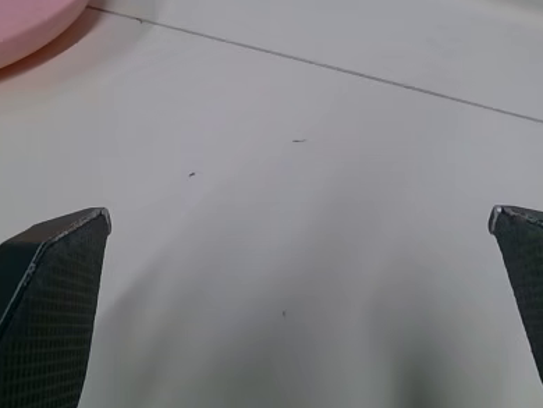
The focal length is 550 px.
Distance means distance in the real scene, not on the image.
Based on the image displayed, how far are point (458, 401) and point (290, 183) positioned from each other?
97 millimetres

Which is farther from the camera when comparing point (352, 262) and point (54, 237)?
point (352, 262)

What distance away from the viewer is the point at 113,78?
10.27 inches

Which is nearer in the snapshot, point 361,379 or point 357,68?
point 361,379

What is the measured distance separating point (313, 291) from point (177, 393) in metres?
0.054

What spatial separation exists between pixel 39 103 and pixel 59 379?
199 mm

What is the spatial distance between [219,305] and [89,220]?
85mm

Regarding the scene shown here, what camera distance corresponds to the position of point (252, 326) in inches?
6.54

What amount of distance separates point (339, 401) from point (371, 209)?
7.6 centimetres

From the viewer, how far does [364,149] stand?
231 millimetres

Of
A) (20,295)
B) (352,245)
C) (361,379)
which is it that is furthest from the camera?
(352,245)

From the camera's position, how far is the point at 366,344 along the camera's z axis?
0.536ft

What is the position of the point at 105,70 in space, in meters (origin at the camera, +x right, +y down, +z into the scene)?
(-0.083, -0.066, 0.265)

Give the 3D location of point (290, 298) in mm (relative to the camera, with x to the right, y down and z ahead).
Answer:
(6, 30, 174)

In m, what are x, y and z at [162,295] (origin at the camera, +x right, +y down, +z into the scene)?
(-0.035, 0.029, 0.172)

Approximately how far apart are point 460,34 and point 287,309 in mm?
205

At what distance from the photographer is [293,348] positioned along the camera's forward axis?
162mm

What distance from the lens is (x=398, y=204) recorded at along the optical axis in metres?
0.207

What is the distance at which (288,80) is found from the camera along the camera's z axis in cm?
26.7

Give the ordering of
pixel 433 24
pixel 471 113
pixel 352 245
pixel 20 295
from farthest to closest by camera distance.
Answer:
1. pixel 433 24
2. pixel 471 113
3. pixel 352 245
4. pixel 20 295

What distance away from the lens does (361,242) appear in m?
0.192

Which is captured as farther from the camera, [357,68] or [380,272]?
[357,68]

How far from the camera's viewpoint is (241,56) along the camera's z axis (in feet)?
0.923
